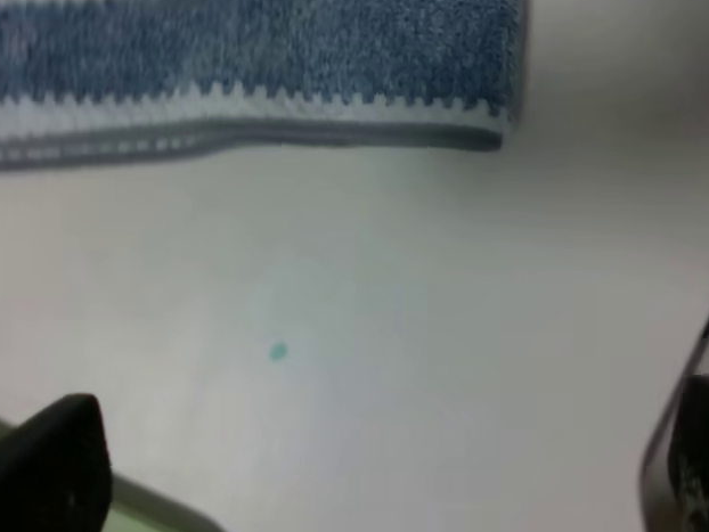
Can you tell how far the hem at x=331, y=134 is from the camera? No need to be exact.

0.30 m

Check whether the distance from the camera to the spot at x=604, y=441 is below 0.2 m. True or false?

False

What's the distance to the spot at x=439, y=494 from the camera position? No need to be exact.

0.31 m

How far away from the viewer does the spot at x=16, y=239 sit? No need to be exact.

0.32 m

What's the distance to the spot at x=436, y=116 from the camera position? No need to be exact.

0.30 m

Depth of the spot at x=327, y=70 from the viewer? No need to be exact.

0.30 m

